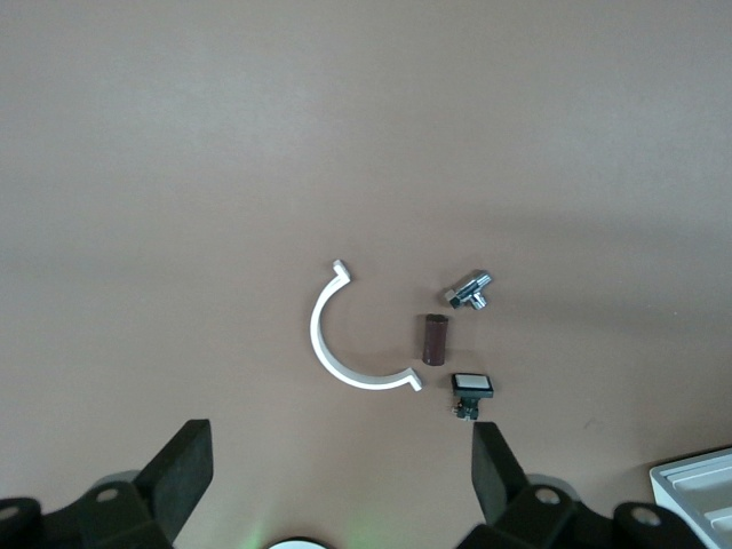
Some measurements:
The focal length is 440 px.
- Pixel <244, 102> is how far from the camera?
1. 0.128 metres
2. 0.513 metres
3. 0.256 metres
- 2. 0.513 metres
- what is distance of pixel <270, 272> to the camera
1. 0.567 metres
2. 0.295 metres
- 1. 0.567 metres
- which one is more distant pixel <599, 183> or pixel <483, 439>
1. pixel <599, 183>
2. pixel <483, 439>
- 1. pixel <599, 183>
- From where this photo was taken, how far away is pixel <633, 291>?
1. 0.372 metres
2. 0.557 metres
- 2. 0.557 metres
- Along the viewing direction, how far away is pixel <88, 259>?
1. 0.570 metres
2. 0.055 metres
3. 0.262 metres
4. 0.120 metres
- 1. 0.570 metres
